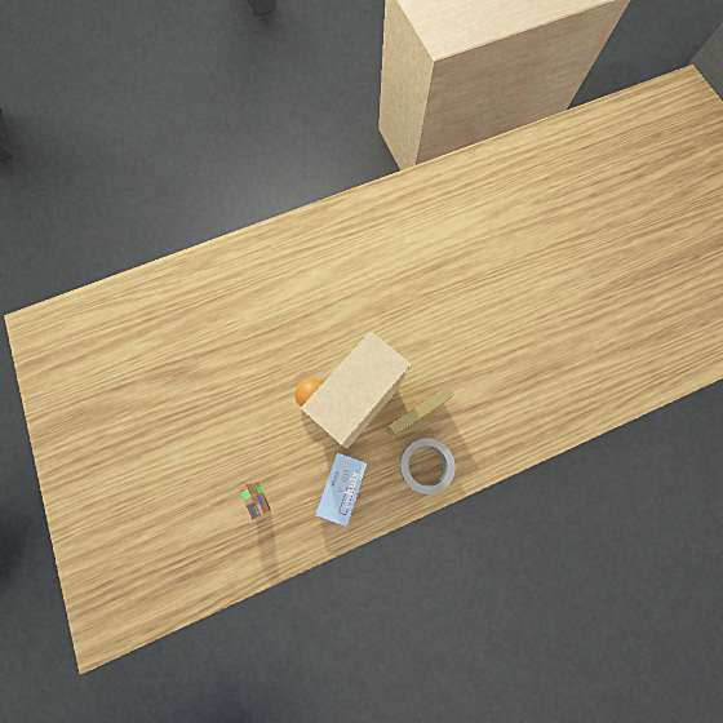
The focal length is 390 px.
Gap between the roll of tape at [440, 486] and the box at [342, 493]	7 cm
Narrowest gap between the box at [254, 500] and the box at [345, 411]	17 cm
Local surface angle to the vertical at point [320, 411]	90 deg
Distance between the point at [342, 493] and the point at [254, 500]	16 cm
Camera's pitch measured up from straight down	14 deg
